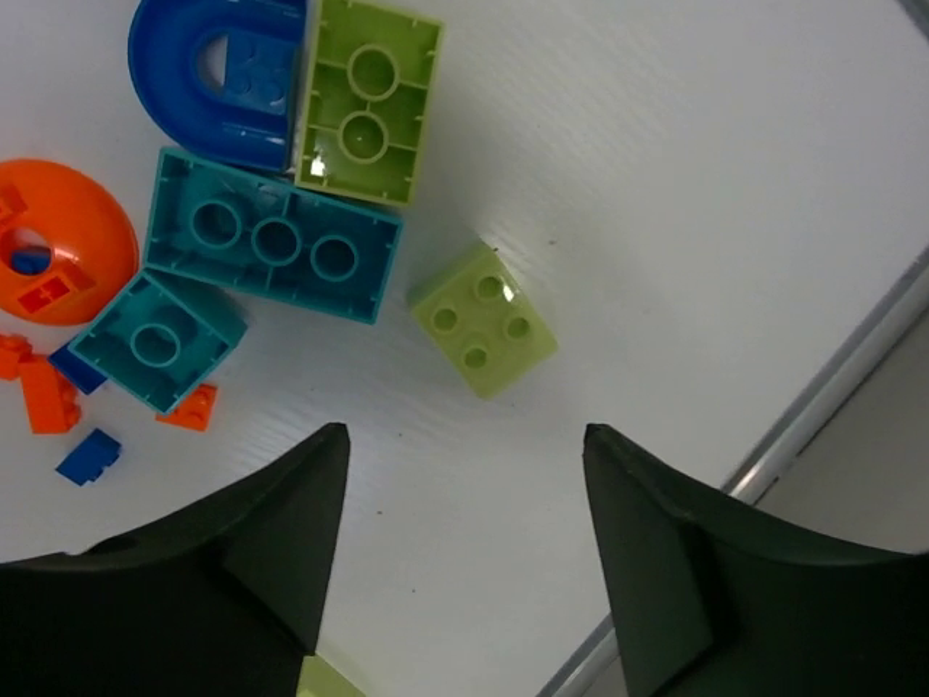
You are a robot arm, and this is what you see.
Drag the blue arch horizontally toward the nearest side edge of the frame. Which of its sides is at the back, left or right? -> right
If the column index for the blue arch were accidentally copied from the yellow-green lego @ 472,308, would it be too large or too small, with columns numbered left to right? -> too large
